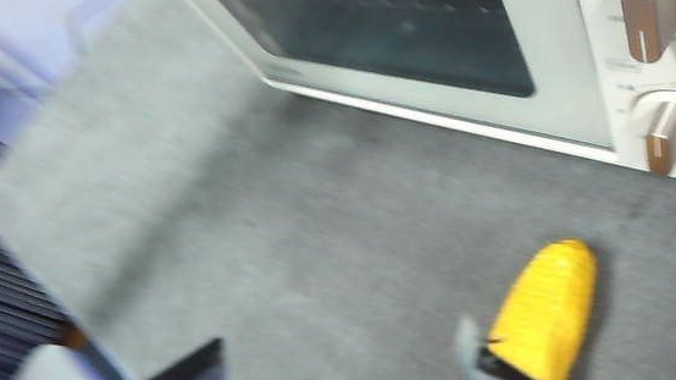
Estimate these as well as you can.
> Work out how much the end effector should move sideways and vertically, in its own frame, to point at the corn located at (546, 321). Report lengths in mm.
right by 98 millimeters; down by 61 millimeters
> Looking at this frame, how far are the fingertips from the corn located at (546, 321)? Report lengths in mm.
171 millimeters
